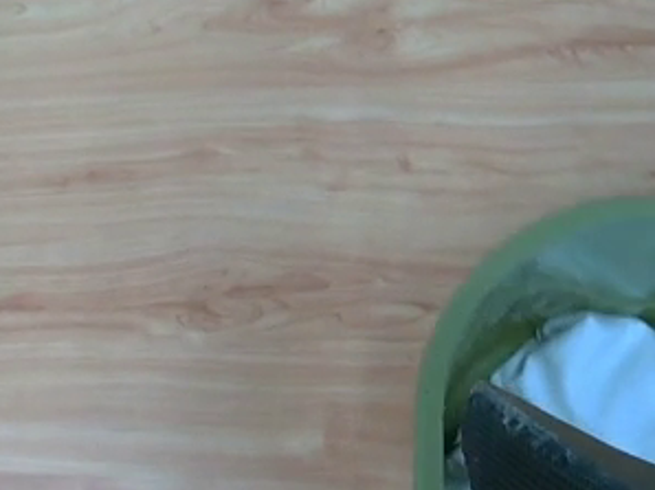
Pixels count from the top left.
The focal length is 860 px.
Please give distance of the surface at 146,297 from the surface at 183,249. No need to be exact. Spell it out.
three centimetres

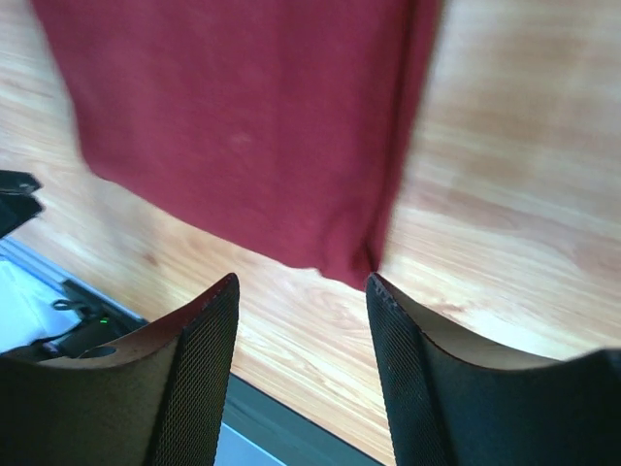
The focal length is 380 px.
Please give distance of the surface at 221,201 from the surface at 389,279. No need to be exact. Spell it out.
ten centimetres

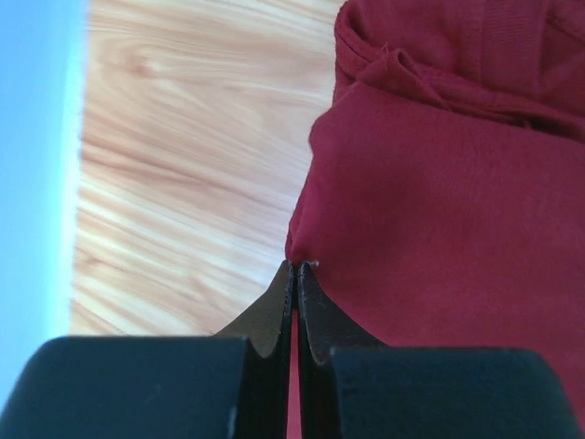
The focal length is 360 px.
Please give distance of the surface at 400,67 from the surface at 183,180. No need to be exact. Spell it out.
twelve centimetres

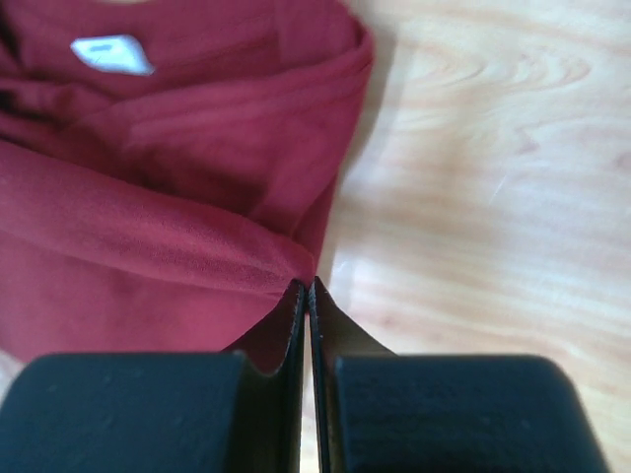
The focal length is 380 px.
Please give distance of the surface at 315,55 from the surface at 403,380. No need to be exact. Spell it out.
fourteen centimetres

